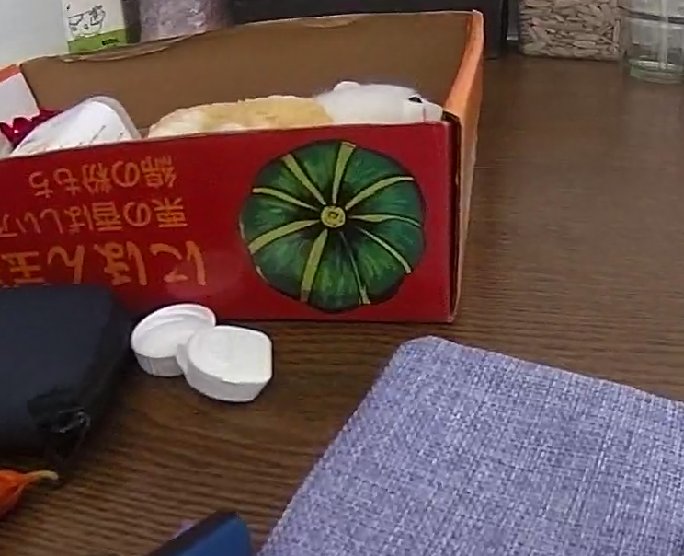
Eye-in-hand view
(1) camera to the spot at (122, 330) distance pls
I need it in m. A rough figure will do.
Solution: 0.22 m.
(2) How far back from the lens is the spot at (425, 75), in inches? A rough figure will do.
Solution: 16 in.
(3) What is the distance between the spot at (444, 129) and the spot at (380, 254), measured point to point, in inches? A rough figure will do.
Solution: 2 in.
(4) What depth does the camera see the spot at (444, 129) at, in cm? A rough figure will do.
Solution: 19 cm.
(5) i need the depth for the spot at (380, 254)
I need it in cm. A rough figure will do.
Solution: 22 cm.
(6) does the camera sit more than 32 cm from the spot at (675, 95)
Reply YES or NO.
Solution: YES.
